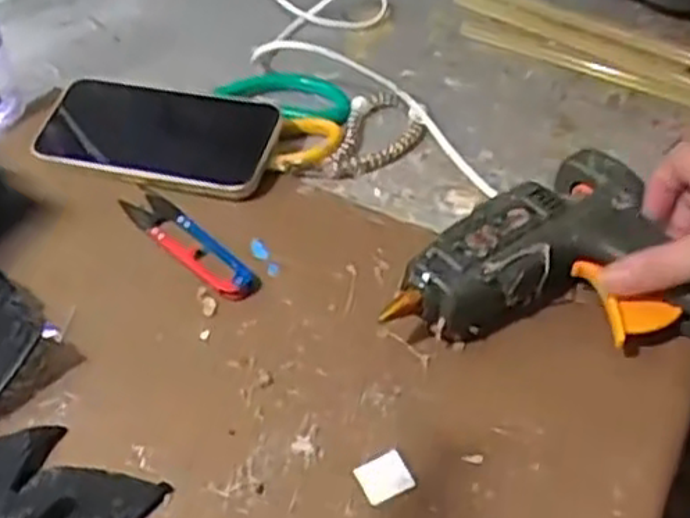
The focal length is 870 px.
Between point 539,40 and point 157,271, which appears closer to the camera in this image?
point 157,271

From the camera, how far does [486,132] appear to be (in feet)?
1.932

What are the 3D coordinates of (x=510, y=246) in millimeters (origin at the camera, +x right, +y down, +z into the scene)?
(86, -6, 453)

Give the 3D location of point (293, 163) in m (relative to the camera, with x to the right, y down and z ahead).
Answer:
(-0.033, -0.061, 0.554)

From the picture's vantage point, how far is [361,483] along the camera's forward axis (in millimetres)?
403

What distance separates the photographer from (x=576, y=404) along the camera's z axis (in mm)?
430

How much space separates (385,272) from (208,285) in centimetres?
9.9

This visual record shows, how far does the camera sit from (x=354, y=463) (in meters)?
0.411

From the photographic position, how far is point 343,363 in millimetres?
453

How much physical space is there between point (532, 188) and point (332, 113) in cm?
17.0

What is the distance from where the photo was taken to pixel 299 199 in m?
0.551

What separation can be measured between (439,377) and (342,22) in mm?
349

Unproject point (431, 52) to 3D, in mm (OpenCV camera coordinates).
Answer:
(65, -157, 665)

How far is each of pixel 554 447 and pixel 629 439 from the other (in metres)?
0.037

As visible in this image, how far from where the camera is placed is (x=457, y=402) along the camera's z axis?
0.429 metres

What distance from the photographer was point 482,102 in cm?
60.5

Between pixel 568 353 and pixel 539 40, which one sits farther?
pixel 539 40

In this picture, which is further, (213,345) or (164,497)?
(213,345)

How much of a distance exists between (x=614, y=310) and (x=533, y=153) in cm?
16.8

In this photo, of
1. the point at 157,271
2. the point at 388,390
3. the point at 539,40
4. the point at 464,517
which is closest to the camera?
the point at 464,517

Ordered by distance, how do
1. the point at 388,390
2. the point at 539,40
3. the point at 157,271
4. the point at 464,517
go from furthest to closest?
the point at 539,40
the point at 157,271
the point at 388,390
the point at 464,517

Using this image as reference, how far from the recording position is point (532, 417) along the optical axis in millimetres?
425

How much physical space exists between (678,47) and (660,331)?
11.20 inches
